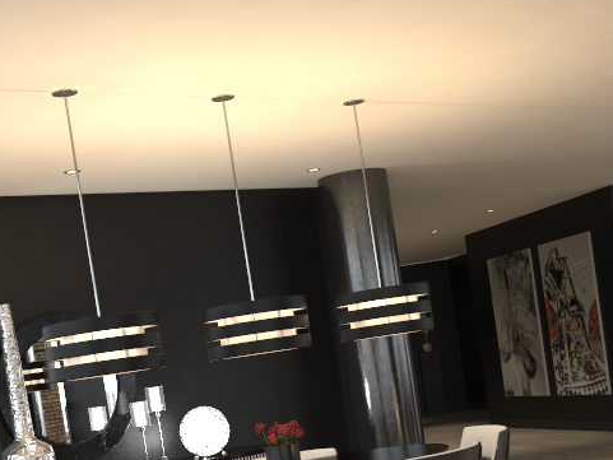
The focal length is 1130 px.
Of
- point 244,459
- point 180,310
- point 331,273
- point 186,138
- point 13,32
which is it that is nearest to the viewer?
point 13,32

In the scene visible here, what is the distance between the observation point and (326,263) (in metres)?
9.36

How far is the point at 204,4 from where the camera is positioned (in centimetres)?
444

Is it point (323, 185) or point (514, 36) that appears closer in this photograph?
point (514, 36)

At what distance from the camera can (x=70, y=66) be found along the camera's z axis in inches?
195

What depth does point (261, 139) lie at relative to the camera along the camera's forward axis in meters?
7.15

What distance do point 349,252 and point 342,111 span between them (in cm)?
228

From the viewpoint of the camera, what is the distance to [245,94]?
5.95 meters

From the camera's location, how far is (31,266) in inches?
302

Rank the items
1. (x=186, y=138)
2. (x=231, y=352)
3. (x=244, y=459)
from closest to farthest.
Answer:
(x=231, y=352), (x=186, y=138), (x=244, y=459)

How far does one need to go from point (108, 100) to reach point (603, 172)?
701 centimetres

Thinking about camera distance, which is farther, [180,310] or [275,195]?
[275,195]

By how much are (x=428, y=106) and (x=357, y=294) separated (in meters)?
1.42

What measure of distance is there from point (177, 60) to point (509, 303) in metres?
10.5

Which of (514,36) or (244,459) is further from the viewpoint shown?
(244,459)

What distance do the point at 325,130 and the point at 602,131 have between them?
2753 millimetres

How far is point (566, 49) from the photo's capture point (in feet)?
19.9

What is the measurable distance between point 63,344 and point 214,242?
375 centimetres

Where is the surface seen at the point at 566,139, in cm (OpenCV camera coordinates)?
(201, -68, 901)

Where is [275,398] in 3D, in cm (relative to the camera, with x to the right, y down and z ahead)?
(-24, 132, 878)

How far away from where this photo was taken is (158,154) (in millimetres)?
7115

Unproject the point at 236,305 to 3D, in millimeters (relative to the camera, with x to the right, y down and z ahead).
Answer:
(-345, 368, 5539)

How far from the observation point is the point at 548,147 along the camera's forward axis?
9249 mm
